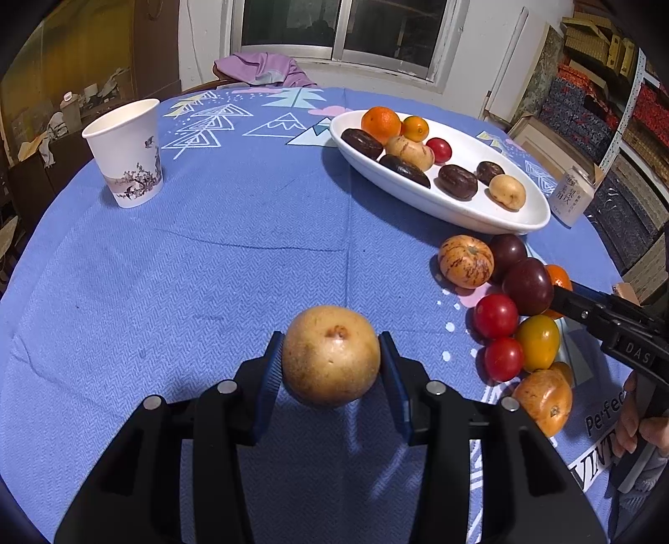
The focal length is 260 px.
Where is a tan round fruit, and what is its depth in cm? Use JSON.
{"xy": [330, 355], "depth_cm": 9.5}
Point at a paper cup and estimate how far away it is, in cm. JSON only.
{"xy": [126, 155], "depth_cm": 13.6}
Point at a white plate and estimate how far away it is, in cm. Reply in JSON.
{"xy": [479, 214], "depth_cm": 14.9}
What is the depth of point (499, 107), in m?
1.023
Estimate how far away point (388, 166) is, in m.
0.181
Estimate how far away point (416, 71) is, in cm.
103.6
